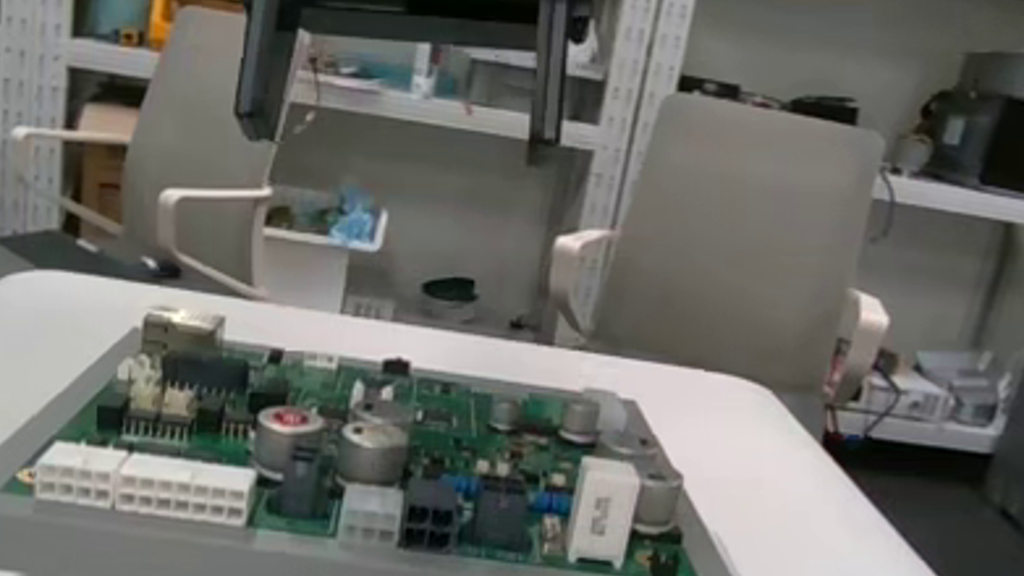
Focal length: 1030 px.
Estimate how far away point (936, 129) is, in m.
2.985
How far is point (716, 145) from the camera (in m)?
1.944
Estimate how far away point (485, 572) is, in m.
0.248
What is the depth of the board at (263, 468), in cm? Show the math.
Physical span: about 19.5 cm
Edge pixels: (17, 429), (712, 541)
Span in pixels = sqrt((712 - 17)^2 + (541 - 429)^2) = 704 px
Depth = focal length * physical span / span in pixels = 1030 * 19.5 / 704 = 28.5 cm
